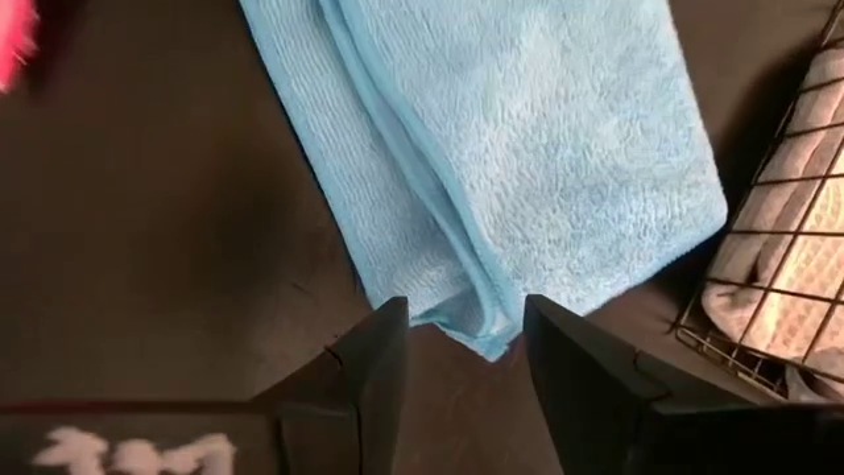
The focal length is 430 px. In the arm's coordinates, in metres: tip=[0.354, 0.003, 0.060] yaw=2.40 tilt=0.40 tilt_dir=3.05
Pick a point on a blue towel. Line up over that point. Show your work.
Blue towel: pixel (493, 114)
Where the gripper would land: (412, 278)
Offset right in the picture ≈ 0.032 m
Offset up in the picture ≈ 0.059 m
Picture right, in the arm's axes = (cos(yaw), sin(yaw)) = (cos(2.40), sin(2.40)) = (-0.737, 0.675)
Picture up, in the arm's axes = (-sin(yaw), cos(yaw)) = (-0.675, -0.737)
Move = offset right × picture right + offset up × picture up = 0.032 × (-0.737, 0.675) + 0.059 × (-0.675, -0.737) = (-0.063, -0.022) m
Goal = tip + move = (0.354, 0.003) + (-0.063, -0.022) = (0.291, -0.019) m
Distance to move = √((-0.063)² + (-0.022)²) = 0.067 m
Lined up before moving (within 0.02 m)? 0.067 ≥ 0.02, so no
